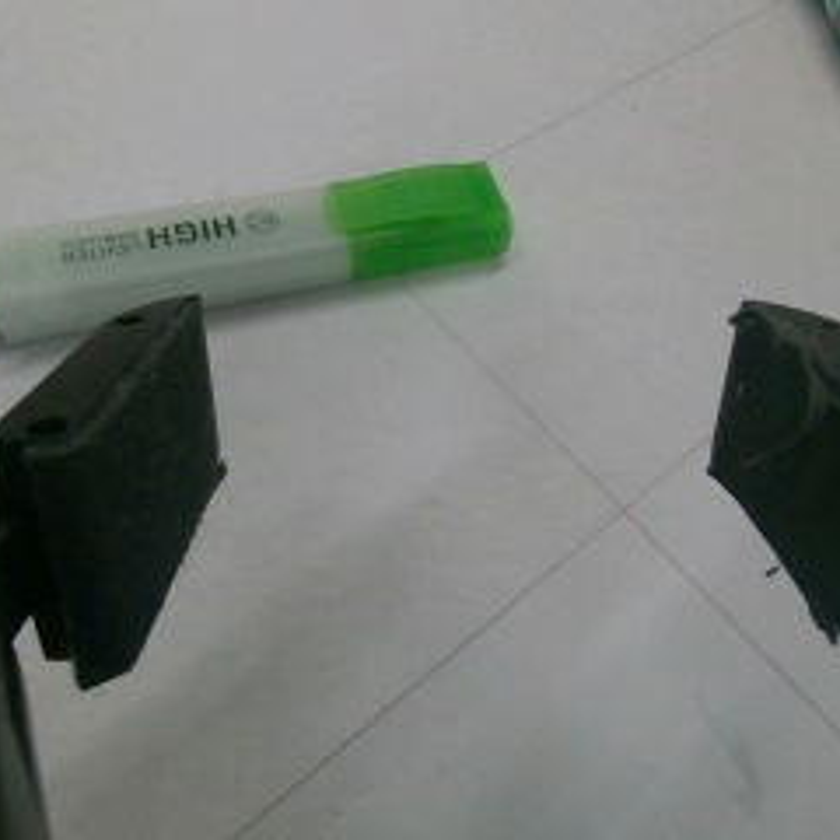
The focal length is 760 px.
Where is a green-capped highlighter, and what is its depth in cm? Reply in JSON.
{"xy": [54, 278], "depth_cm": 15.6}
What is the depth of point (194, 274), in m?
0.163
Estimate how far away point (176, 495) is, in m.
0.095
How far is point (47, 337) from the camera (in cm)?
16.1
